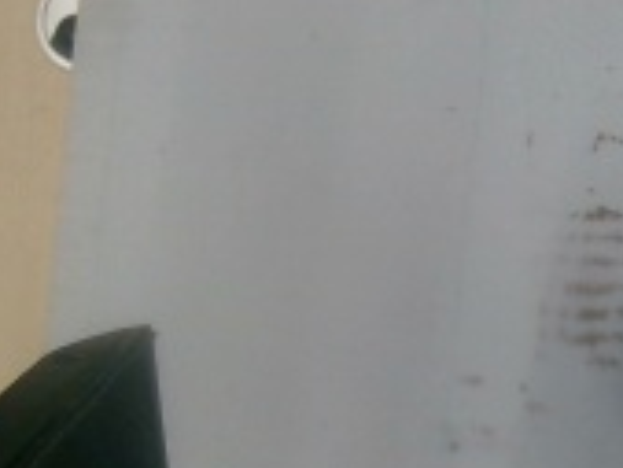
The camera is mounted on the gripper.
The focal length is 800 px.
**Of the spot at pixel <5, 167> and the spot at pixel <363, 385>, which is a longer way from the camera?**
The spot at pixel <5, 167>

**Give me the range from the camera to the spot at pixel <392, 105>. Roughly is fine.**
Roughly 38 cm

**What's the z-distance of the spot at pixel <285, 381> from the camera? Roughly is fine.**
Roughly 38 cm

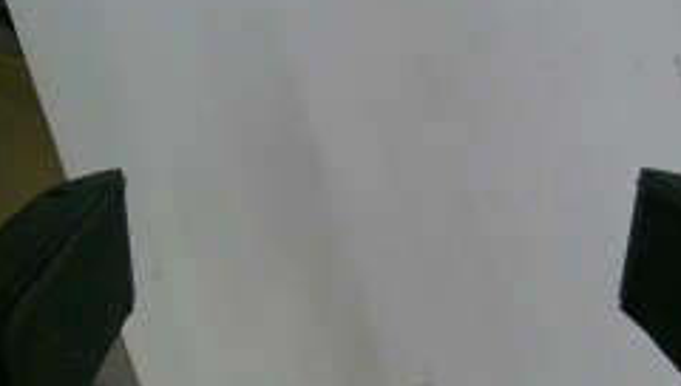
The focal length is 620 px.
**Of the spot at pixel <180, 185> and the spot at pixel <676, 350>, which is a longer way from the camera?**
The spot at pixel <180, 185>

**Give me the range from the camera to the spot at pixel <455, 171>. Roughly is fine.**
Roughly 24 cm

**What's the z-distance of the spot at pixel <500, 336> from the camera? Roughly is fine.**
Roughly 24 cm

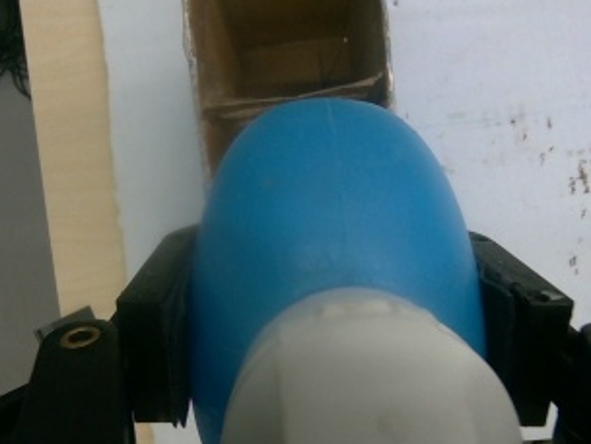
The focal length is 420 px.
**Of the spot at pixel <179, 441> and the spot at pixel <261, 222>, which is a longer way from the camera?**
The spot at pixel <179, 441>

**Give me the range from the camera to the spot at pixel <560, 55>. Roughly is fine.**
Roughly 38 cm

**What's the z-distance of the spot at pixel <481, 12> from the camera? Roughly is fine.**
Roughly 38 cm

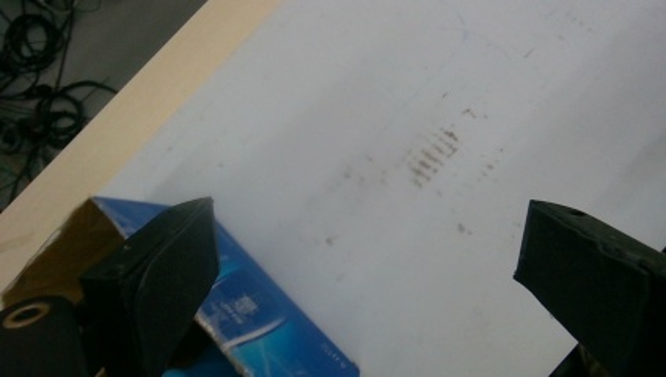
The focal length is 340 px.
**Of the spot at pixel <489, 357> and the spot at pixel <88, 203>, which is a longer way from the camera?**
The spot at pixel <489, 357>

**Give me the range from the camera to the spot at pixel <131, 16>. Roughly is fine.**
Roughly 118 cm

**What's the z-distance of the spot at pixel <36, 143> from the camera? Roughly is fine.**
Roughly 115 cm

